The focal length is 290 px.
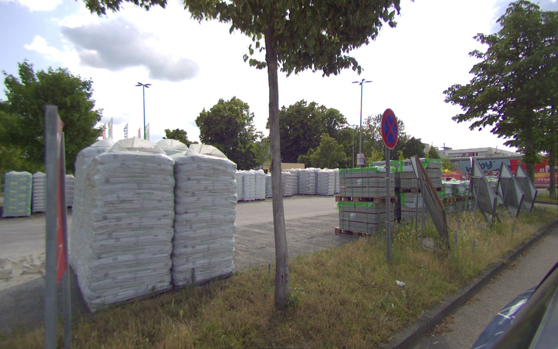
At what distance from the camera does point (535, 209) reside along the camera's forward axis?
430 inches

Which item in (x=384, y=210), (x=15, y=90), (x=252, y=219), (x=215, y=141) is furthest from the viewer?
(x=215, y=141)

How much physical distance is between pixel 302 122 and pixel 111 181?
246ft

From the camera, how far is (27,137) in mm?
13963

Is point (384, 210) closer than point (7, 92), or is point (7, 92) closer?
point (384, 210)

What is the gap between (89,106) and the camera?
15143 mm

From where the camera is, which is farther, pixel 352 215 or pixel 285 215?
pixel 285 215

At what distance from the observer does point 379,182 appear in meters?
6.33

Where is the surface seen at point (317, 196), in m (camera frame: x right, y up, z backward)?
(3.23, -1.87, -21.93)

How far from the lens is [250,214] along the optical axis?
12006mm

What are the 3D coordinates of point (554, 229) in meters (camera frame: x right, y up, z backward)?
(7.65, -1.53, -7.90)

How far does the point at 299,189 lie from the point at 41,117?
1747cm

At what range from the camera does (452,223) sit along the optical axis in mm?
6534

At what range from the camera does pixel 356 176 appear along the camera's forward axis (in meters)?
7.00

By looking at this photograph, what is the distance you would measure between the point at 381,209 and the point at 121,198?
5202 mm

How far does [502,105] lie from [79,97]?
63.8 ft

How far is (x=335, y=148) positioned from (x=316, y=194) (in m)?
7.50

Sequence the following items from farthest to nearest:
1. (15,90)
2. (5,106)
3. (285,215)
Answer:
(5,106), (15,90), (285,215)

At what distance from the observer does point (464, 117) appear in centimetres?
1204

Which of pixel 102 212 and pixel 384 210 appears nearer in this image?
pixel 102 212

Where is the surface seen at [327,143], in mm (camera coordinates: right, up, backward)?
(5405, 2725, -29529)

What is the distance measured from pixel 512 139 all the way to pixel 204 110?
68.4 m

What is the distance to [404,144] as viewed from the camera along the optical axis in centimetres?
7234
